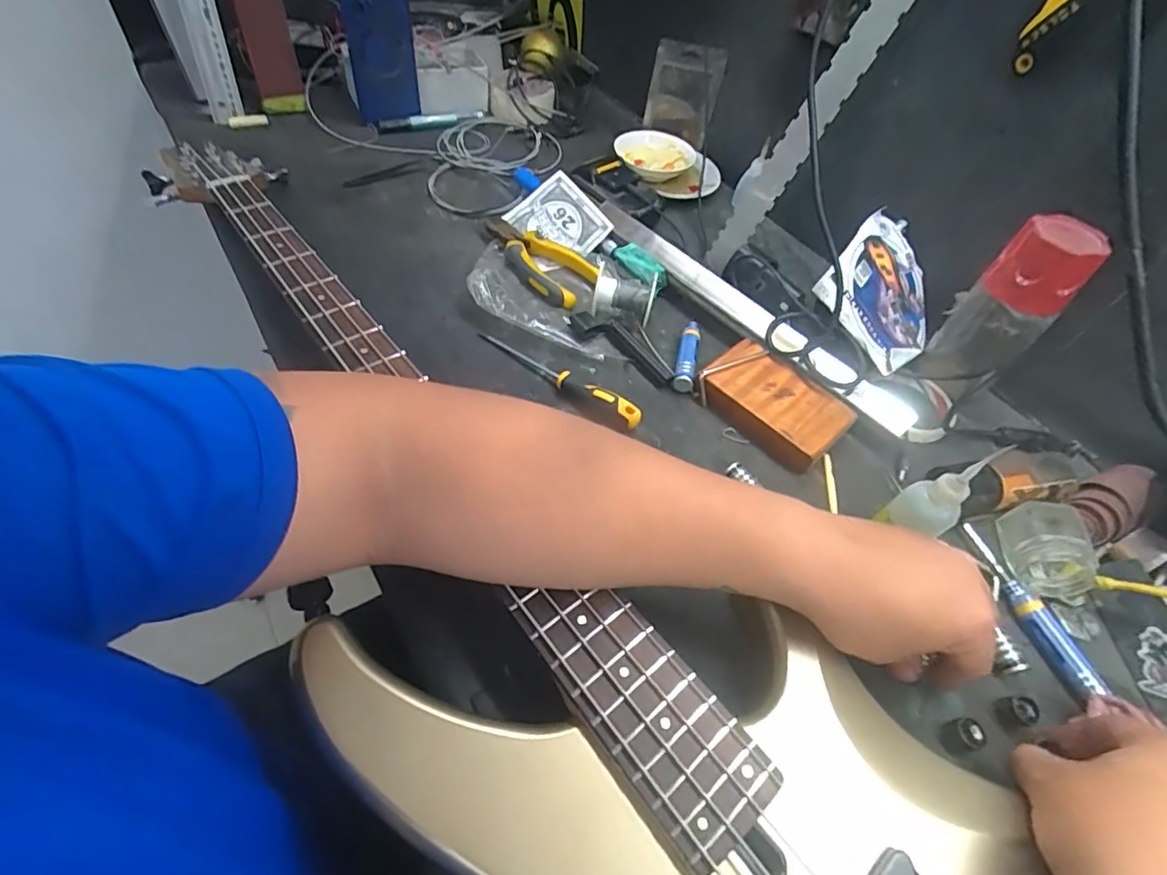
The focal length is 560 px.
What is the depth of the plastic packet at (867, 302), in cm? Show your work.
Edge pixels: (842, 251), (923, 350)
True size parallel to the image plane ~ 12.4 cm
Size in the image = sqrt((923 - 842)**2 + (350 - 251)**2) = 128 px
Depth = focal length * true size / size in the image = 560 * 12.4 / 128 = 54.2 cm
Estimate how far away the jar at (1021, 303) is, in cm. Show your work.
Edge pixels: (1089, 224), (930, 401)
True size parallel to the image plane ~ 21.0 cm
Size in the image = sqrt((1089 - 930)**2 + (401 - 224)**2) = 238 px
Depth = focal length * true size / size in the image = 560 * 21.0 / 238 = 49.4 cm
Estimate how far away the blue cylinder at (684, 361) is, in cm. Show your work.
Edge pixels: (693, 321), (681, 393)
True size parallel to the image plane ~ 6.9 cm
Size in the image = sqrt((693 - 681)**2 + (393 - 321)**2) = 73 px
Depth = focal length * true size / size in the image = 560 * 6.9 / 73 = 52.9 cm
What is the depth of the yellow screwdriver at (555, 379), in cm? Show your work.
Edge pixels: (480, 337), (642, 414)
True size parallel to the image plane ~ 15.9 cm
Size in the image = sqrt((642 - 480)**2 + (414 - 337)**2) = 179 px
Depth = focal length * true size / size in the image = 560 * 15.9 / 179 = 49.7 cm
